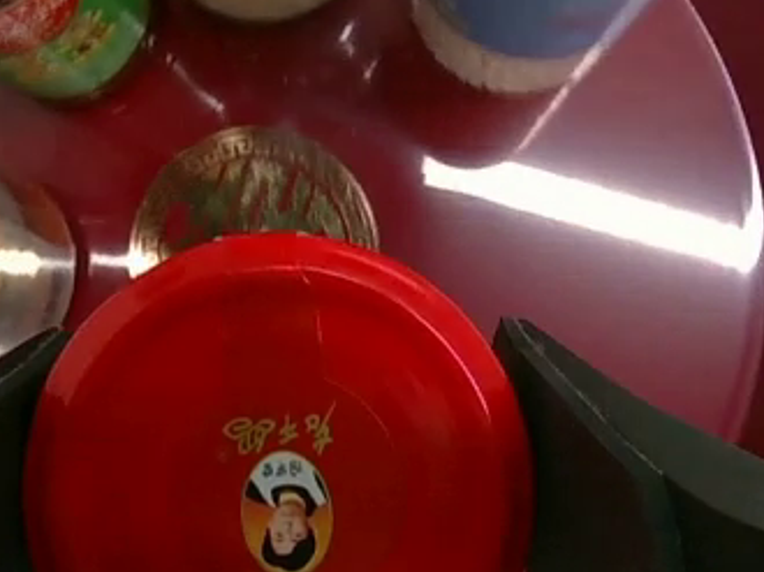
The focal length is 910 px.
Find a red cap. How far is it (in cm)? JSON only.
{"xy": [281, 462], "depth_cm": 10.8}
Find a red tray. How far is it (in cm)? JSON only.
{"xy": [647, 218], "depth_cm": 25.0}
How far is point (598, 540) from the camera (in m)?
0.10
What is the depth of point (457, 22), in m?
0.21
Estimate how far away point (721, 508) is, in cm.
7.3
